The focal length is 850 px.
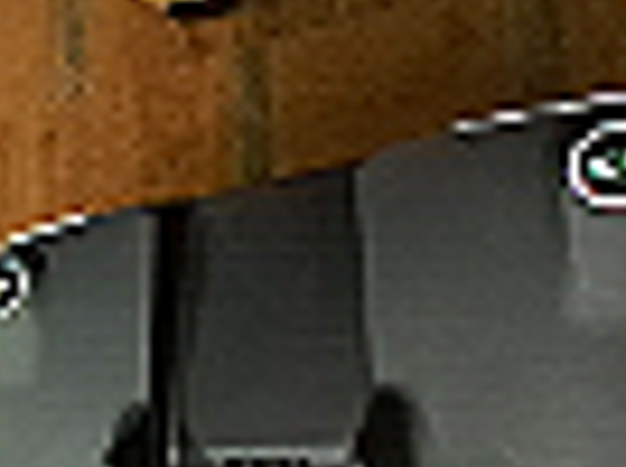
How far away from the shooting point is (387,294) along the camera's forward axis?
0.602m

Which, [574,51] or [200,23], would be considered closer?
[574,51]

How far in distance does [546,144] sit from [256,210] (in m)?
0.233

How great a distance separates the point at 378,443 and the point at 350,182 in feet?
0.646

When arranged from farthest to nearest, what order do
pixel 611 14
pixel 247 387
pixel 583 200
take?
1. pixel 611 14
2. pixel 247 387
3. pixel 583 200

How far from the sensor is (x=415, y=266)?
59.7cm

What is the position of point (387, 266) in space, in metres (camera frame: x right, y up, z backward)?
(0.049, -0.022, -0.606)

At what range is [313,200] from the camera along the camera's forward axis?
67.4cm

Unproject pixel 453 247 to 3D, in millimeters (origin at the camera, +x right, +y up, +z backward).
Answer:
(89, -9, -587)

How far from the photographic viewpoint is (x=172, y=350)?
0.696 m

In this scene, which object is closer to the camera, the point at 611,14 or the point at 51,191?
the point at 611,14

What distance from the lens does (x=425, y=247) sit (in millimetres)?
596

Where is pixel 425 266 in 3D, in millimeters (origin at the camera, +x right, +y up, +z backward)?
(72, -21, -593)

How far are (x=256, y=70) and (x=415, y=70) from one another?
0.193 m

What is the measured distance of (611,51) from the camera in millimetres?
853

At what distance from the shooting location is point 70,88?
3.770 feet

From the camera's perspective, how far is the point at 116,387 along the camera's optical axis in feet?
2.268

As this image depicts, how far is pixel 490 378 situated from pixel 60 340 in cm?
36.9

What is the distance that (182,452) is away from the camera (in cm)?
68.4

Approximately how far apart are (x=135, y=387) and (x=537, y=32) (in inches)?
20.74

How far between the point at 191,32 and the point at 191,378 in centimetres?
53.9

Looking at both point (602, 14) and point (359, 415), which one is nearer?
point (359, 415)

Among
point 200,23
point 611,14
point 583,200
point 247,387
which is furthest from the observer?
point 200,23
